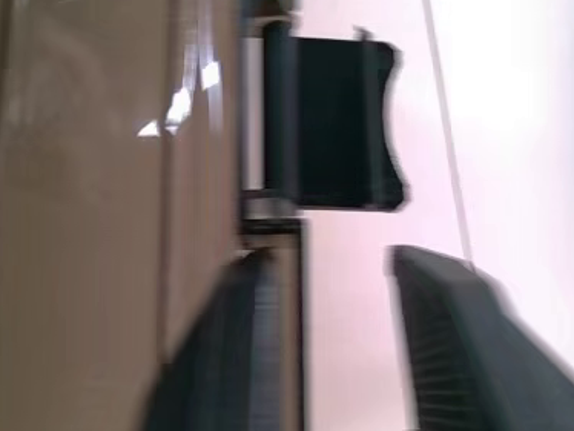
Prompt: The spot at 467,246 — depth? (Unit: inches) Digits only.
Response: 9.4

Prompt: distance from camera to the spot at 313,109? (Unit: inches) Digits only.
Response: 4.6

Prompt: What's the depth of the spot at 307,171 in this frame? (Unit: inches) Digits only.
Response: 4.4

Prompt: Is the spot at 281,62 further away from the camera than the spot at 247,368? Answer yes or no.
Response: Yes.

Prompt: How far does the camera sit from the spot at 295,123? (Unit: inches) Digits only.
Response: 4.5

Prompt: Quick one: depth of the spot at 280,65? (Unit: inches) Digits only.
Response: 4.5

